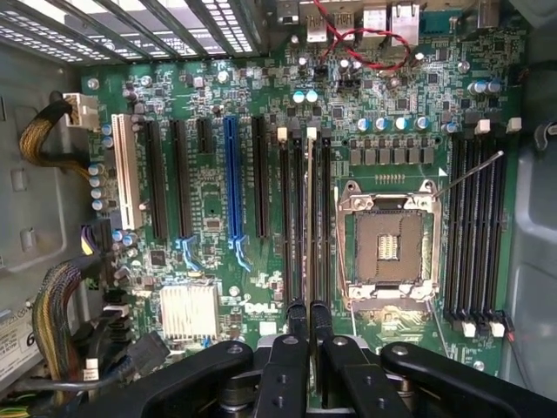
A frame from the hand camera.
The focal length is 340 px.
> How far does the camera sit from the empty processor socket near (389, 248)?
The camera is 0.261 m from the empty processor socket near (389, 248).
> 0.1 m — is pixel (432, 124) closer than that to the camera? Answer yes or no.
no
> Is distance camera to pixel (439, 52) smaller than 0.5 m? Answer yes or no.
yes
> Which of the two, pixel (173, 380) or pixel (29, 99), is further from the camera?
Probably pixel (29, 99).
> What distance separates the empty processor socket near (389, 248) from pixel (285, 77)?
Straight line: 0.149 m.
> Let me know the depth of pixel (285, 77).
I'd estimate 0.248 m.
